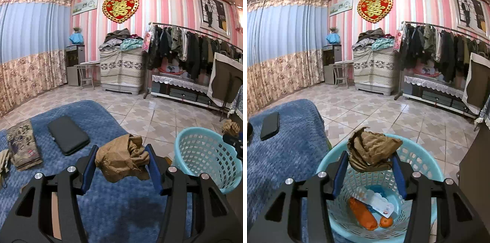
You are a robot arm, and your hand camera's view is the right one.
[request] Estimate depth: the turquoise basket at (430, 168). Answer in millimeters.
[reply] Estimated at 218 millimeters.
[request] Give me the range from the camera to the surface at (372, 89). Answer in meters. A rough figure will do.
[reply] The camera is 2.03 meters from the surface at (372, 89).
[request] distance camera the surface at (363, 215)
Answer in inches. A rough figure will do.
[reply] Maybe 11 inches.
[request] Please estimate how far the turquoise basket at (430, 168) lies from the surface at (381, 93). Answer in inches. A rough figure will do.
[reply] Straight line: 77 inches.
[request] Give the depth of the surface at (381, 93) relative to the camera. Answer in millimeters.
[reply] About 2063 millimeters from the camera.
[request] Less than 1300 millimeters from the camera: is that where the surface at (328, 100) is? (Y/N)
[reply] N
